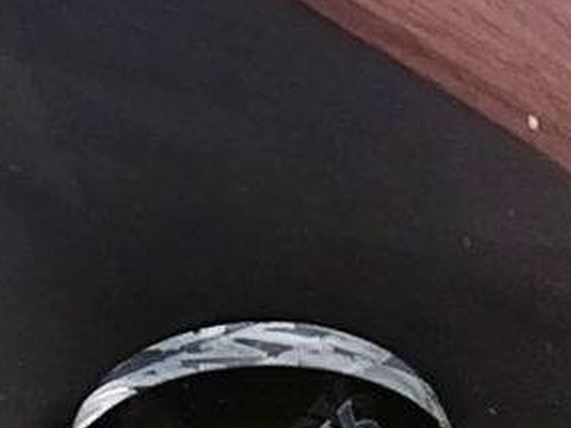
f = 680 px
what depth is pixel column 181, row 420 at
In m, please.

0.091 m

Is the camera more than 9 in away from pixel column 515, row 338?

Nope

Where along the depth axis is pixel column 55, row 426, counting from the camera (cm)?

10.0 cm

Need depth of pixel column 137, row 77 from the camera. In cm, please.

9.8 cm

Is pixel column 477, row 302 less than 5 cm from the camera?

Nope

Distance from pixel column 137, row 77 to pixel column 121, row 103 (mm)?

5 mm

